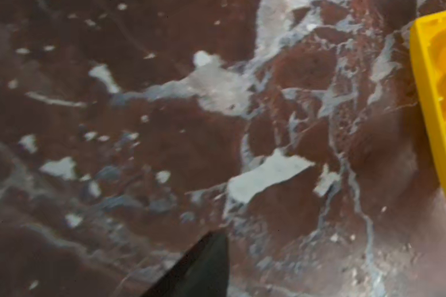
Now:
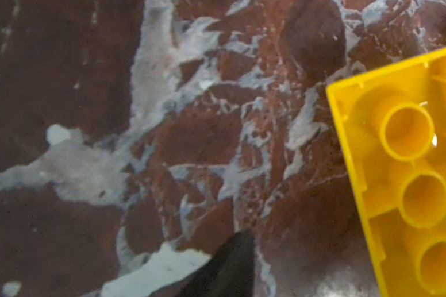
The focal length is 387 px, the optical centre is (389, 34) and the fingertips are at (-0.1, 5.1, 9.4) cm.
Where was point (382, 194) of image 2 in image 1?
out of view
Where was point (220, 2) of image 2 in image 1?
out of view
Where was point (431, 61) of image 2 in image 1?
out of view
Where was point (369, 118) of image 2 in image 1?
[443, 49]
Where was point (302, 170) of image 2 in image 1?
[381, 98]
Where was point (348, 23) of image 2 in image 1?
out of view
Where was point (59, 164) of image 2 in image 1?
[202, 81]
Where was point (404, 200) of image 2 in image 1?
out of view
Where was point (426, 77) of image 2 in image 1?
out of view
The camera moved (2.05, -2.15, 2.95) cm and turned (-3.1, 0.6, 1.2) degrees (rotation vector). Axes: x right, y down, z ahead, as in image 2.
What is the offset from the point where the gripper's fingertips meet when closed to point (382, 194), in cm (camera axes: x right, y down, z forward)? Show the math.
Same point in image 1: out of view, so can't triangulate
Estimated depth ≈ 9.3 cm
Right of the camera ≈ -0.2 cm
Down from the camera ≈ 3.6 cm
Offset = (right, down, depth) − fingertips = (-0.2, 3.6, 9.3) − (-0.1, 5.1, 9.4) = (-0.1, -1.5, -0.1) cm
Between the fingers? maybe
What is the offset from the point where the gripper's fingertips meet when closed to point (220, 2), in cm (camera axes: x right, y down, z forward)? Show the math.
Same point in image 1: out of view, so can't triangulate
Estimated depth ≈ 10.4 cm
Right of the camera = (x − centre x) × depth ÷ focal length = (220 − 389) × 10.4 ÷ 387 = -4.5 cm
Down from the camera = (y − centre y) × depth ÷ focal length = (2 − 34) × 10.4 ÷ 387 = -0.9 cm
Offset = (right, down, depth) − fingertips = (-4.5, -0.9, 10.4) − (-0.1, 5.1, 9.4) = (-4.4, -6.0, 1.0) cm
Between the fingers? no
